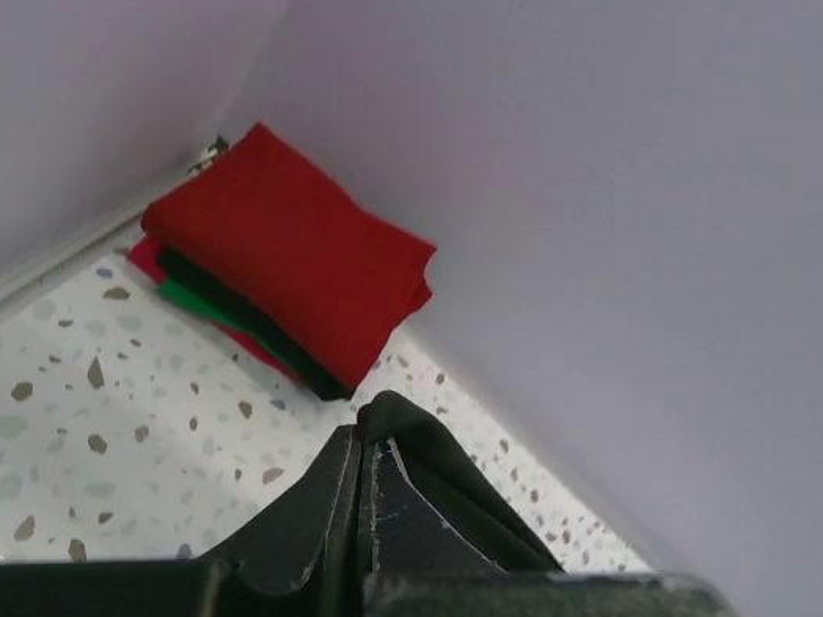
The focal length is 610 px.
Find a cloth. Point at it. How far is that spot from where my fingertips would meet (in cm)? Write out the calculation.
Where the fingertips would meet: at (364, 445), depth ≈ 14.8 cm
Cloth: at (259, 220), depth ≈ 61.6 cm
Ahead = object depth − fingertip depth = 61.6 − 14.8 = 46.8 cm
Right of the fingertips ≈ -13.1 cm
Down from the fingertips ≈ -14.9 cm
Total distance = √(ahead² + right² + down²) = √(46.8² + (-13.1)² + (-14.9)²) = 50.8 cm
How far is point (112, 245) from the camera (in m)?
0.633
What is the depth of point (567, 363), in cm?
77.6
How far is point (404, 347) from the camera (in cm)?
81.0
